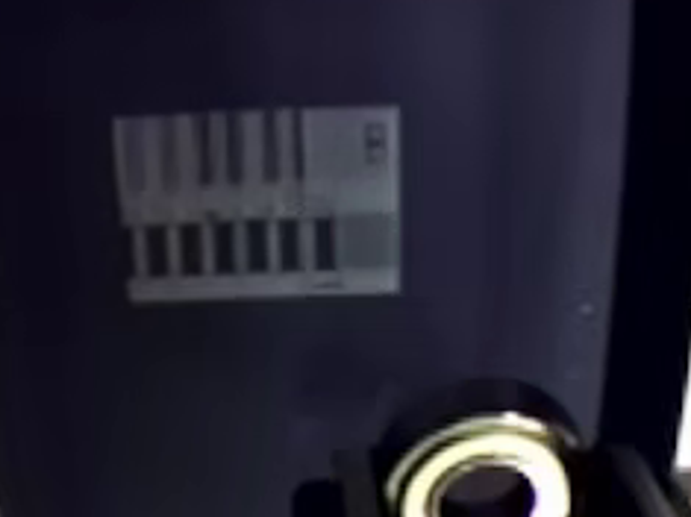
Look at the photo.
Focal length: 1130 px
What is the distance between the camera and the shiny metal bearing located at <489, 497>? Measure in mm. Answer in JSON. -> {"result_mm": 180}
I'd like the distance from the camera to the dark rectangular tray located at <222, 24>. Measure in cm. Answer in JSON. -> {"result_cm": 18.9}
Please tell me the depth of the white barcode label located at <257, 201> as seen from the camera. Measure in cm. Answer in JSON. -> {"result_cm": 20.1}
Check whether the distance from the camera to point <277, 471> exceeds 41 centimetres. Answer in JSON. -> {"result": false}
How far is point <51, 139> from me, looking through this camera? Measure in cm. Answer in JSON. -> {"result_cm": 19.4}
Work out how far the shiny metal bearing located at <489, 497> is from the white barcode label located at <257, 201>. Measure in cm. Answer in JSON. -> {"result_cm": 6.6}
